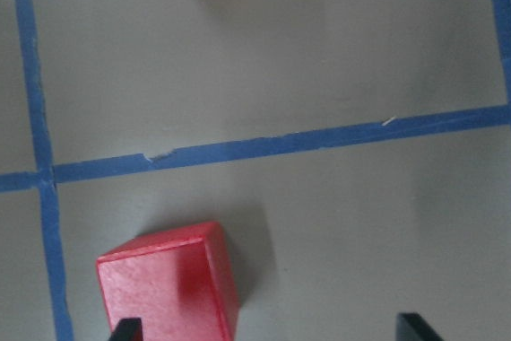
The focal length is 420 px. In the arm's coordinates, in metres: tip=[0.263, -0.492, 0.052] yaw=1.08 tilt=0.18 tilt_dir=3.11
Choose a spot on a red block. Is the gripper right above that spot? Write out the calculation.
Red block: pixel (168, 277)
Going straight down, the gripper lands at: (268, 291)
Gap right in the picture ~ -0.040 m
Gap up in the picture ~ 0.017 m
Picture right, in the arm's axes = (cos(yaw), sin(yaw)) = (cos(1.08), sin(1.08)) = (0.471, 0.882)
Picture up, in the arm's axes = (-sin(yaw), cos(yaw)) = (-0.882, 0.471)
Move = gap right * picture right + gap up * picture up = -0.040 * (0.471, 0.882) + 0.017 * (-0.882, 0.471) = (-0.034, -0.027) m
Target = tip + move = (0.263, -0.492) + (-0.034, -0.027) = (0.229, -0.519) m
Length of the move = sqrt((-0.034)**2 + (-0.027)**2) = 0.043 m
Lined up (within 0.02 m)? 0.043 >= 0.02, so no
